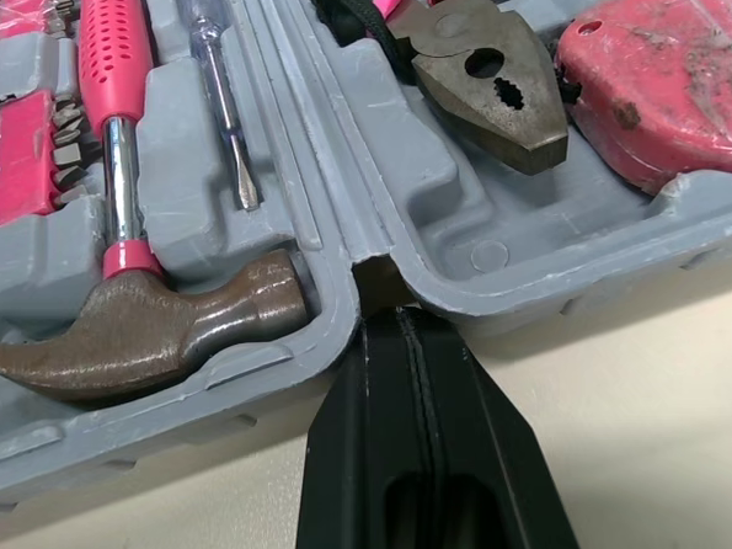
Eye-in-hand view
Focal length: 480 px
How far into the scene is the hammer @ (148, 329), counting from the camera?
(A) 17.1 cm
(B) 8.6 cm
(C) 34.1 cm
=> B
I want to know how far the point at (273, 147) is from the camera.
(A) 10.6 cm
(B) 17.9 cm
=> A
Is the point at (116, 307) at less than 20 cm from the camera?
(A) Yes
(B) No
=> A
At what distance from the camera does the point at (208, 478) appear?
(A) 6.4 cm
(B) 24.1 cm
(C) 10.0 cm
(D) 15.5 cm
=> C
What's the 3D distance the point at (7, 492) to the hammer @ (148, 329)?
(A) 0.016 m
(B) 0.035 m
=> B
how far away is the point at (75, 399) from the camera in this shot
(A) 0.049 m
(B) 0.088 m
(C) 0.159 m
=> B
